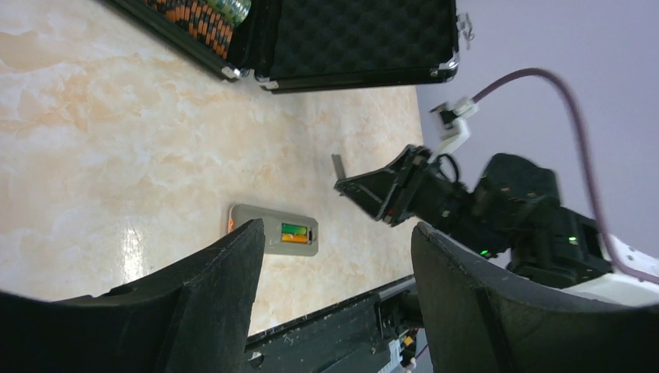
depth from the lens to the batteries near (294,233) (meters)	0.40
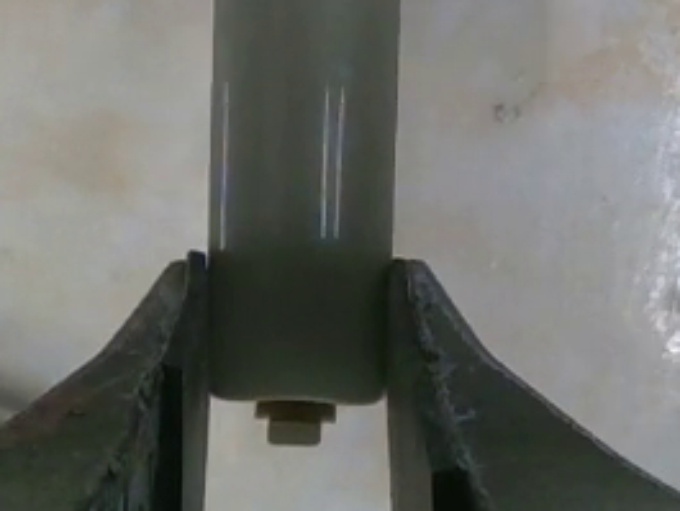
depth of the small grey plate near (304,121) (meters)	0.14
